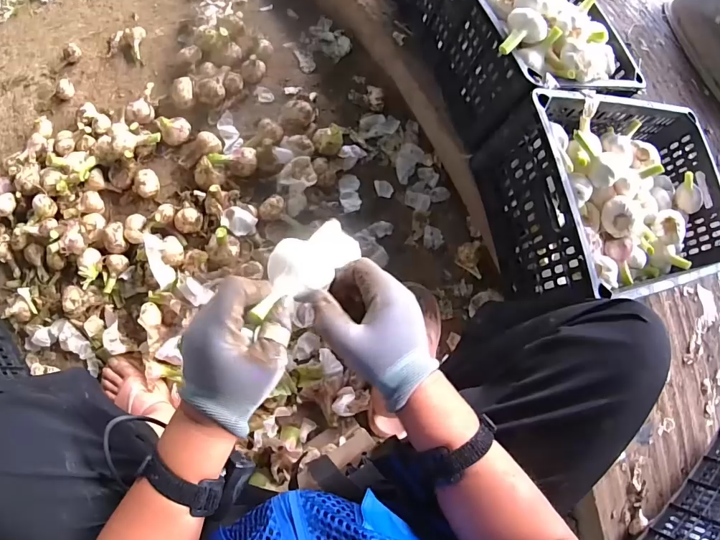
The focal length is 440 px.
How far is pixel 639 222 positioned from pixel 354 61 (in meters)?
0.640

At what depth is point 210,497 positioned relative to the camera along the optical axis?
0.311 m

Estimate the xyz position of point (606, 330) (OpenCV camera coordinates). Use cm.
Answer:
(24.2, 5.4, 37.9)

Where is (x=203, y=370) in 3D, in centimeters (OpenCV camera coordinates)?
(-11.9, 7.7, 31.6)

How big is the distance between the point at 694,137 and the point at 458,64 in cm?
49.6

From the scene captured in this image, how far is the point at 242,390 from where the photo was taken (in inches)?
12.34

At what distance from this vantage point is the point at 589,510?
699mm

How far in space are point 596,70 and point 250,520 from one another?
0.722 meters

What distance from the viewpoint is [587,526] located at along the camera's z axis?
2.344ft

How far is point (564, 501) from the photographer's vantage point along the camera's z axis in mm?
365

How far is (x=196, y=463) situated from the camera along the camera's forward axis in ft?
0.999

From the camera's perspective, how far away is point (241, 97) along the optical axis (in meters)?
0.778

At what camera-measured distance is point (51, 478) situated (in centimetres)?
28.4

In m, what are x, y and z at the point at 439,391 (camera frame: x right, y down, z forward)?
(0.069, 0.102, 0.361)

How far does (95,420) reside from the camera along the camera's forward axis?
1.214 feet

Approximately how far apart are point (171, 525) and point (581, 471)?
1.243ft

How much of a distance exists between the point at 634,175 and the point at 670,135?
25.9 cm
